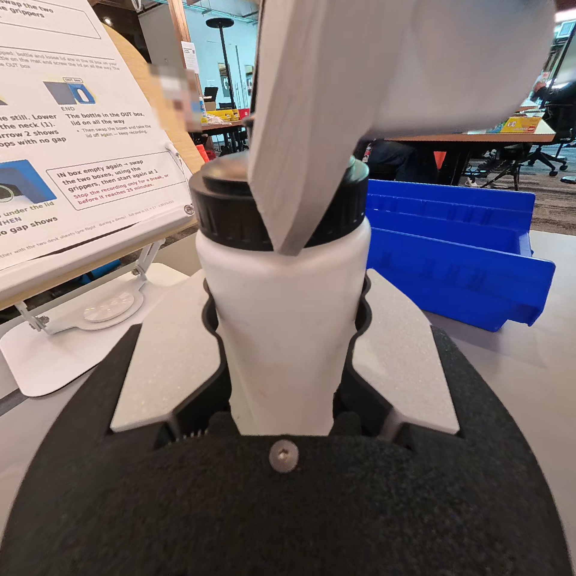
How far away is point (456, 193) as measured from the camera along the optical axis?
0.386 metres

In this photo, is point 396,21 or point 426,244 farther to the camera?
point 426,244

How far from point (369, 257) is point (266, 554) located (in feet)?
0.986

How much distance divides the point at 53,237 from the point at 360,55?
0.275 metres

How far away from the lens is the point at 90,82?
25.2 centimetres

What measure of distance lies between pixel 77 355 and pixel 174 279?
0.534 feet

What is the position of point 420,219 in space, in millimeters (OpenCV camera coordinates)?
(234, -121, 428)

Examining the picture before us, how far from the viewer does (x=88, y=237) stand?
225mm

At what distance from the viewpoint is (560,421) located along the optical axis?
0.654 ft

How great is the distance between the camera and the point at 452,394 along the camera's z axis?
0.212ft

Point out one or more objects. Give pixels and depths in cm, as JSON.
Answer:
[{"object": "blue bin", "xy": [452, 249], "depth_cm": 24.3}, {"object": "bottle", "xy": [285, 321], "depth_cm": 8.8}, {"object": "instruction sheet", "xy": [78, 139], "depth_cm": 23.6}, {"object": "table", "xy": [514, 374], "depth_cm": 23.4}]

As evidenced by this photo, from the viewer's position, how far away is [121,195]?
252 millimetres

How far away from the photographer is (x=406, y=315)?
0.092 meters

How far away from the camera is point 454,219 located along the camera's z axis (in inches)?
15.76

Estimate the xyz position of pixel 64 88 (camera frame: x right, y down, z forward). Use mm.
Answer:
(-217, -194, 235)

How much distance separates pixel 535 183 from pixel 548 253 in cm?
347.4

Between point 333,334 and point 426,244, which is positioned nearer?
point 333,334

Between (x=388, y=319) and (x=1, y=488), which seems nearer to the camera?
(x=388, y=319)
